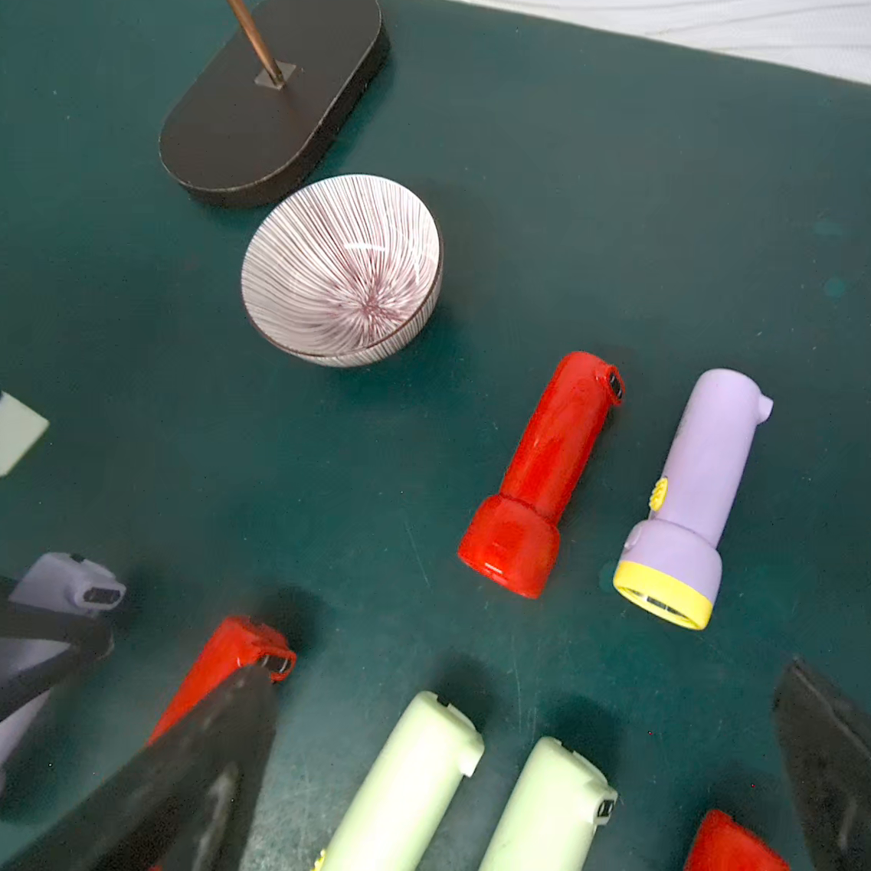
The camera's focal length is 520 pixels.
**Along the gripper's axis, how far is the red flashlight ahead of the jaws? Measure in millimetres. No need to be exact. Say it as you would aloud.**
one hundred fifty-five millimetres

**lateral delta fingertips to the red flashlight
Measure in millimetres. No need to be exact. Say it as you would aloud.**
right by eleven millimetres

